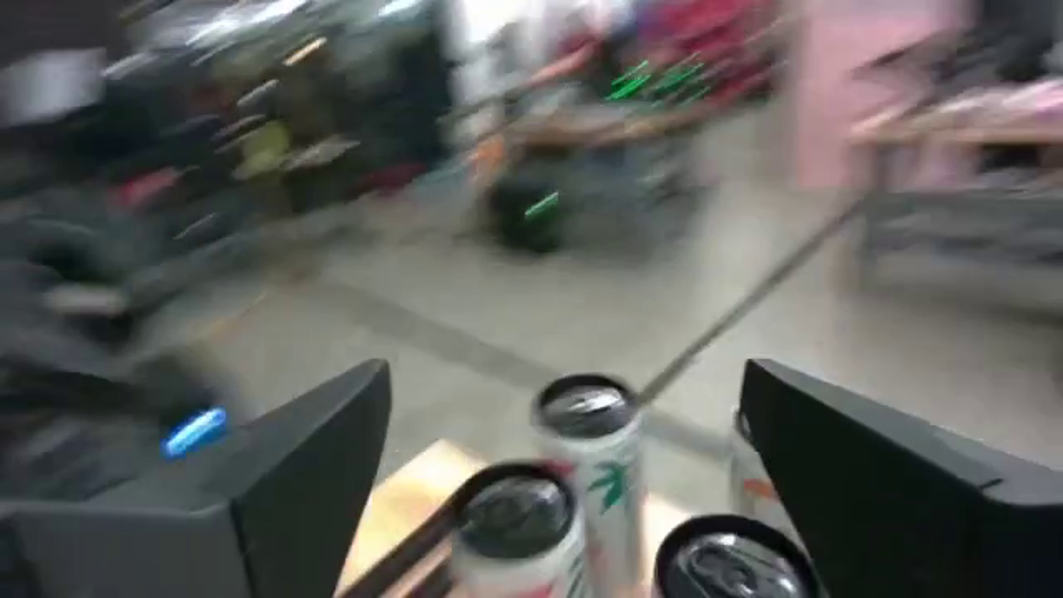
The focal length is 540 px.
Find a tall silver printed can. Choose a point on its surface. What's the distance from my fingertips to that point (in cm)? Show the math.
Where the fingertips would meet: pixel (580, 388), depth ≈ 10.9 cm
Tall silver printed can: pixel (519, 542), depth ≈ 21.3 cm
Forward = object depth − fingertip depth = 21.3 − 10.9 = 10.4 cm
Right of the fingertips ≈ -1.4 cm
Down from the fingertips ≈ 7.9 cm
Straight-line distance = √(forward² + right² + down²) = √(10.4² + (-1.4)² + 7.9²) = 13.1 cm
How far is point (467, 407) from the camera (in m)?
2.290
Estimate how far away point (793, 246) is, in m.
3.370
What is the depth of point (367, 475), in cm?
9.3
